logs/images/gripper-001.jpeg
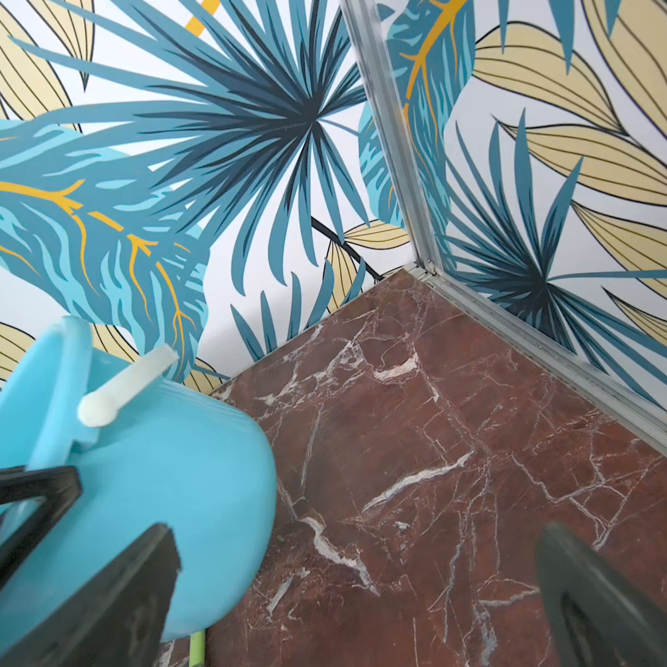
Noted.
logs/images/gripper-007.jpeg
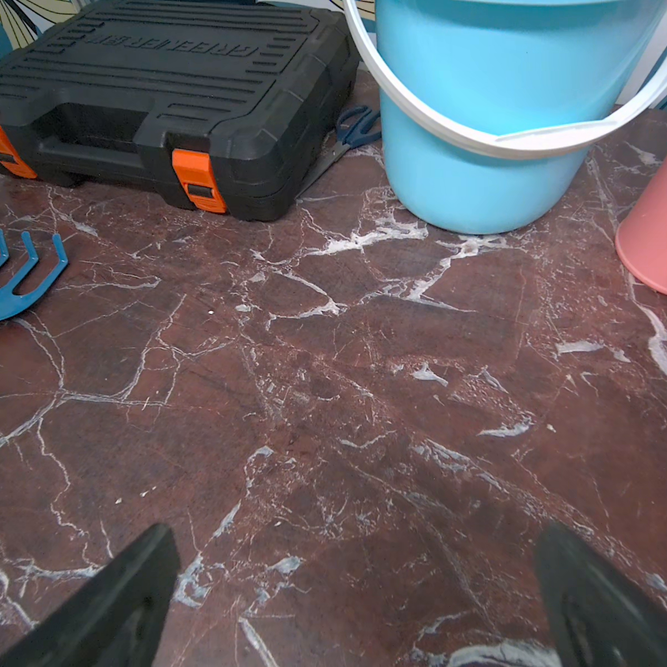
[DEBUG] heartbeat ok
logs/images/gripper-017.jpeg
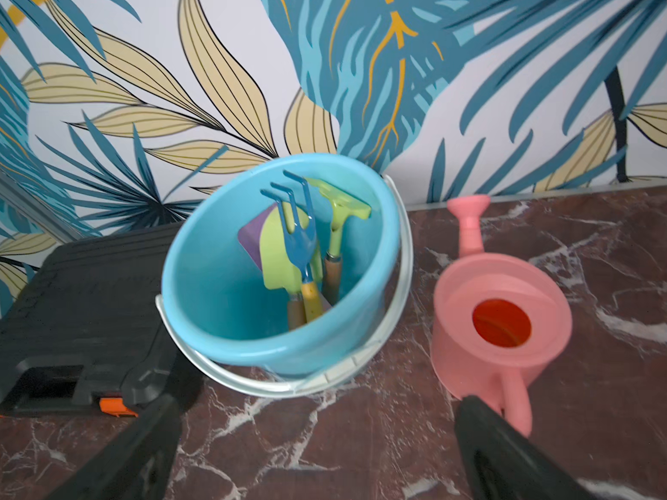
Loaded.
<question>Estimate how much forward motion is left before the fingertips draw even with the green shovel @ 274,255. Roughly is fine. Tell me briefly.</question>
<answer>About 9 inches.</answer>
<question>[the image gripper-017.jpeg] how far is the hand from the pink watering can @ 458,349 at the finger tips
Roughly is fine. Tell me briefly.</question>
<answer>Around 7 inches to the pink watering can @ 458,349.</answer>
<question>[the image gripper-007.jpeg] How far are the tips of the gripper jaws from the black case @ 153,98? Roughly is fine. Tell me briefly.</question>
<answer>16 inches in a straight line.</answer>
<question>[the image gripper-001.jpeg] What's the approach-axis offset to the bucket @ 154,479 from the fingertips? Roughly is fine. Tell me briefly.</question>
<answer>Approx. 4 inches.</answer>
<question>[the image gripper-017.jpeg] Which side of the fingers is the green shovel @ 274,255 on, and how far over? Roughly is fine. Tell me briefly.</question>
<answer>2 inches to the left or so.</answer>
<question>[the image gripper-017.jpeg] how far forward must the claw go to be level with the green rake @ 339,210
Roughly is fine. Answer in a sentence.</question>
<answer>It's 9 inches.</answer>
